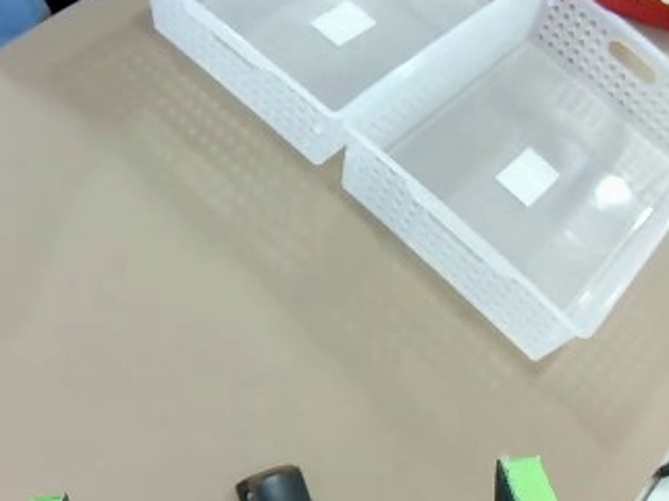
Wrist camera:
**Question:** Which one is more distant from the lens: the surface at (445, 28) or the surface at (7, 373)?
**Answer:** The surface at (445, 28)

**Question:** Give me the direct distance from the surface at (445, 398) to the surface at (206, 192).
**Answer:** 8.7 inches

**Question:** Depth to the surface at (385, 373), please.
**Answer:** 19.6 inches

